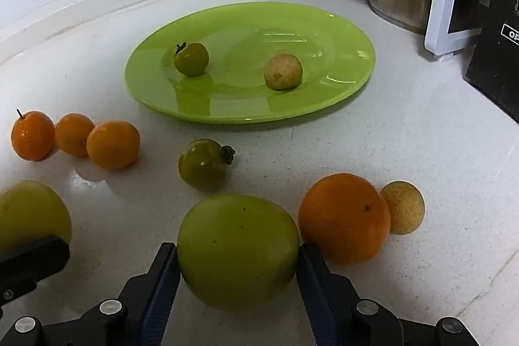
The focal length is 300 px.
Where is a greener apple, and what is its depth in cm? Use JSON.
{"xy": [237, 245], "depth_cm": 9.7}
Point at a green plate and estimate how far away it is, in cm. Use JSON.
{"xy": [240, 35], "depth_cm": 29.2}
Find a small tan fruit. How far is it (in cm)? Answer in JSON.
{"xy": [403, 199], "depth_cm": 12.6}
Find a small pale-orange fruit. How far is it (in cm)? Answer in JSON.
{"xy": [115, 141], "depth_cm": 17.3}
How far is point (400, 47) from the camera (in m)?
0.266
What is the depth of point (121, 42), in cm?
33.8
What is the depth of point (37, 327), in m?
0.061
